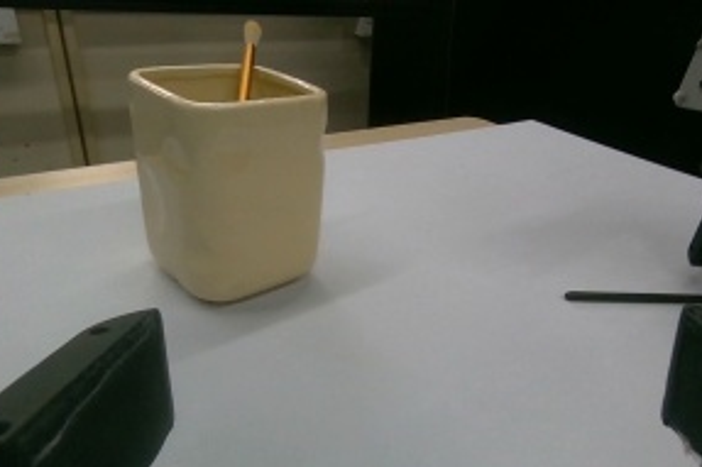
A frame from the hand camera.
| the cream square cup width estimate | 0.097 m. |
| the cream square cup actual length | 0.137 m. |
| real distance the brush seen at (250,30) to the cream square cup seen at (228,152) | 0.105 m. |
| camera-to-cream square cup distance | 0.244 m. |
